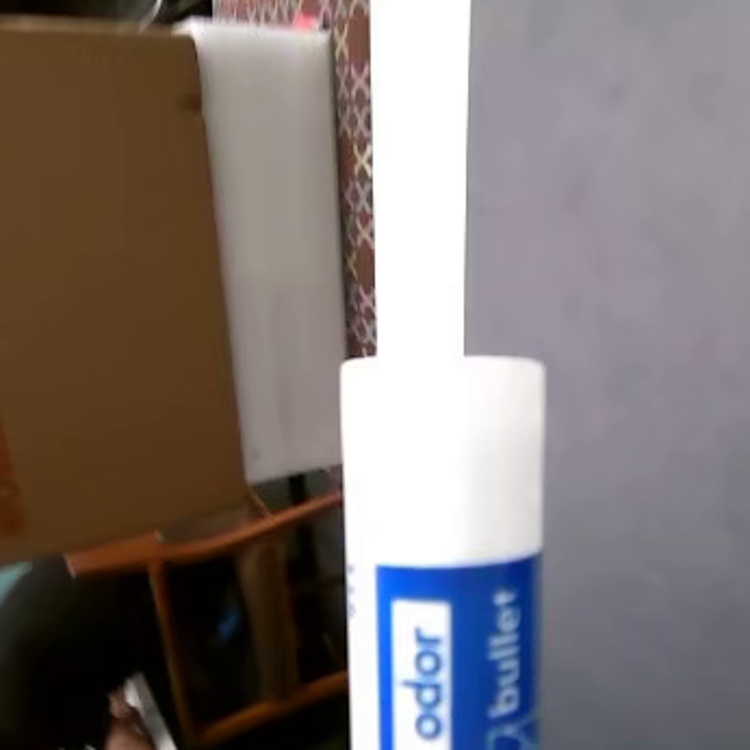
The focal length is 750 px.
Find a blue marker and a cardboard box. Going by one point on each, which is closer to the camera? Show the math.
Blue marker: pixel (441, 638), depth ≈ 8.1 cm
Cardboard box: pixel (50, 248), depth ≈ 52.4 cm
Depths: 8.1 < 52.4
Closer: blue marker
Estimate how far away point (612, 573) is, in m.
0.266
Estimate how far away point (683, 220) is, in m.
0.209
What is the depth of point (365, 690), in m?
0.085
